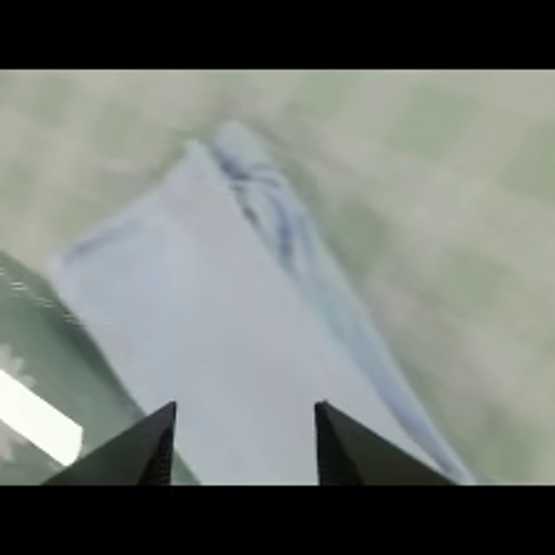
Guess how far the surface at (x=541, y=330) is from the lens.
Options: 154.9 centimetres | 32.8 centimetres | 55.0 centimetres | 92.3 centimetres
Answer:
32.8 centimetres
The surface at (x=424, y=85) closer than 10 centimetres to the lens?
Options: No | Yes
Answer:
No
Say the depth of the surface at (x=499, y=196).
Options: 65.5 centimetres | 32.6 centimetres | 46.2 centimetres
Answer:
32.6 centimetres
Distance of the surface at (x=310, y=355) from camera < 30 centimetres?
Options: No | Yes
Answer:
No
Please estimate how far the surface at (x=499, y=196) lies from the surface at (x=310, y=355).
Options: 8.4 centimetres | 15.4 centimetres
Answer:
15.4 centimetres
Depth check: which is nearer the camera, the surface at (x=412, y=318) or the surface at (x=196, y=439)?
Options: the surface at (x=412, y=318) | the surface at (x=196, y=439)
Answer:
the surface at (x=412, y=318)
